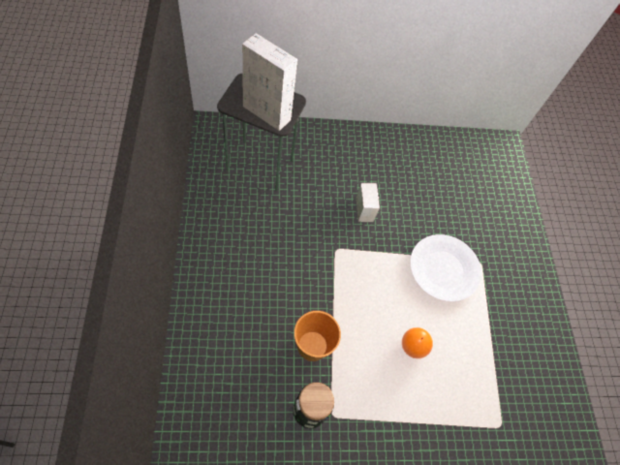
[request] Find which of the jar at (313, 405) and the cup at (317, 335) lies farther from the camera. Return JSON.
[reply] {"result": "cup"}
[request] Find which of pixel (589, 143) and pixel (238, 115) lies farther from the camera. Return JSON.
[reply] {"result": "pixel (589, 143)"}
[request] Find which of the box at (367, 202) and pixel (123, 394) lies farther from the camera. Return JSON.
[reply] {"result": "box at (367, 202)"}
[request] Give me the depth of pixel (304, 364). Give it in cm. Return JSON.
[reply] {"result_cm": 103.9}
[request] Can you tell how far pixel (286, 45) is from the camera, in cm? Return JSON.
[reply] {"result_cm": 113.0}
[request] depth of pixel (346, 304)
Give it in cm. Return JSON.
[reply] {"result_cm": 111.0}
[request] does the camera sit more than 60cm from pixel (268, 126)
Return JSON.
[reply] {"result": true}
